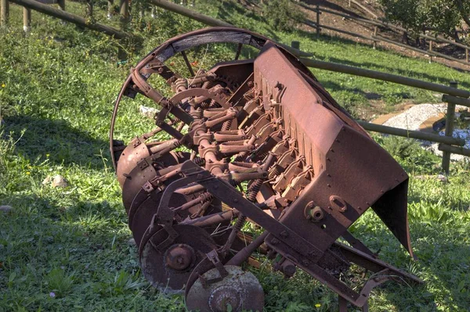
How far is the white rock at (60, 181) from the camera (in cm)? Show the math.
Edge pixels: (51, 183), (68, 183)
Real span ≈ 15.9 cm
Apparent span = 68 - 51 = 17 px
Focal length ≈ 650 px
Distance from the camera = focal length × real span / apparent span = 650 × 15.9 / 17 = 607.9 cm
